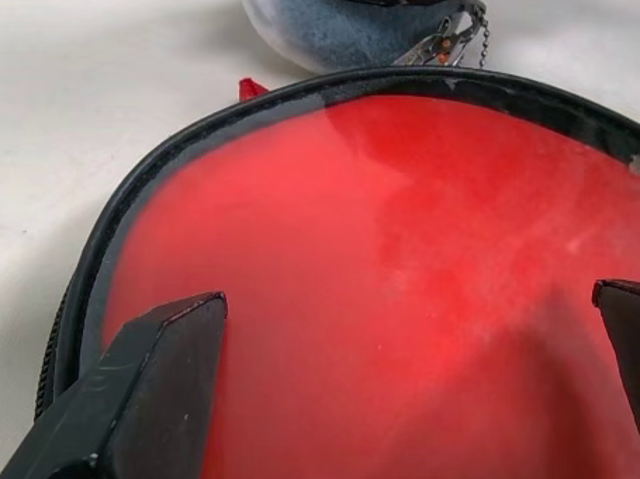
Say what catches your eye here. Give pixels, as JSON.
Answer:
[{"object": "short chain", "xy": [450, 37]}]

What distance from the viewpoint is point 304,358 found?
106 millimetres

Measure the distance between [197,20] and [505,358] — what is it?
155 millimetres

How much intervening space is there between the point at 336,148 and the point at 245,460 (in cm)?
7.9

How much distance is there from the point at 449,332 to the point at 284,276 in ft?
0.118

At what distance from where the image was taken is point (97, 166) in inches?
6.08

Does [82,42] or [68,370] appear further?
[82,42]

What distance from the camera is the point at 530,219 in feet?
0.429

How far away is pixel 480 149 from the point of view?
14.3 centimetres

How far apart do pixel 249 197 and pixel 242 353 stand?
3.9 centimetres

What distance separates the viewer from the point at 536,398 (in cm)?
10.2

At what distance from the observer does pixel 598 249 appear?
125mm

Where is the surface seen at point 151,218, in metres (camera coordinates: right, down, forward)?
(-0.036, -0.004, 0.120)

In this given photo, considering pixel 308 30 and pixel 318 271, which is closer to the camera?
pixel 318 271

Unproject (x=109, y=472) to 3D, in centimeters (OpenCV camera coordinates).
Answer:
(-2.3, 2.5, 6.0)

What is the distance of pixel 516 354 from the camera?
10.8 centimetres

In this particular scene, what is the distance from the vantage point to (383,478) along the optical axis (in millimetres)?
93

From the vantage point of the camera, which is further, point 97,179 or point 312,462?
point 97,179
